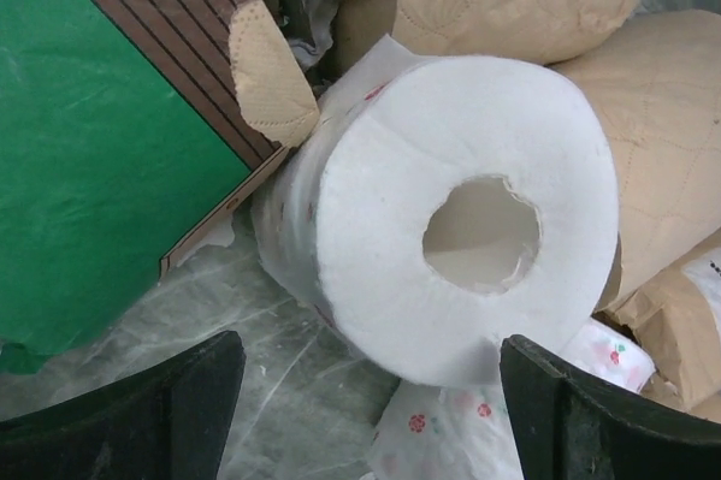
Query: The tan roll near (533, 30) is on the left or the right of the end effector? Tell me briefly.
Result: It's right for the tan roll near (533, 30).
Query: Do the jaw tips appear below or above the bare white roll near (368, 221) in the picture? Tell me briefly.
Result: In the picture, the jaw tips are below the bare white roll near (368, 221).
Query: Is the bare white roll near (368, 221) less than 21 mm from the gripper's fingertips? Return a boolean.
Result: false
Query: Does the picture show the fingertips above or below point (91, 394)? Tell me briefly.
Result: The fingertips appear above point (91, 394) in the picture.
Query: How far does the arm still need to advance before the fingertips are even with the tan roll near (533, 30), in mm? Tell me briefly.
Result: 92 mm along the approach axis.
